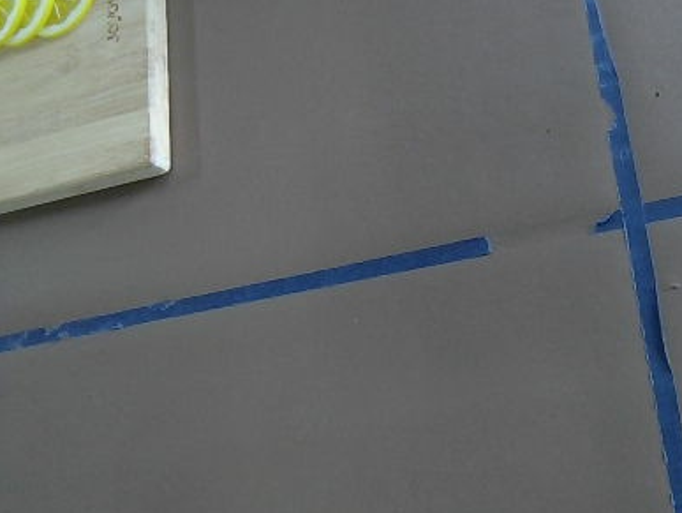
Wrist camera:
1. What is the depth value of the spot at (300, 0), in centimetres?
The camera is 48.6 centimetres from the spot at (300, 0).
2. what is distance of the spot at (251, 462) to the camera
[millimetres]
Around 436 millimetres.
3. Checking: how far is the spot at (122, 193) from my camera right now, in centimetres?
The spot at (122, 193) sits about 50.9 centimetres away.
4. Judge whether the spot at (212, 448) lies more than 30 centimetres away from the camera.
yes
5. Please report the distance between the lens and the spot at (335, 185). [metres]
Maybe 0.450 metres.
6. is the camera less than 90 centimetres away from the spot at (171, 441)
yes
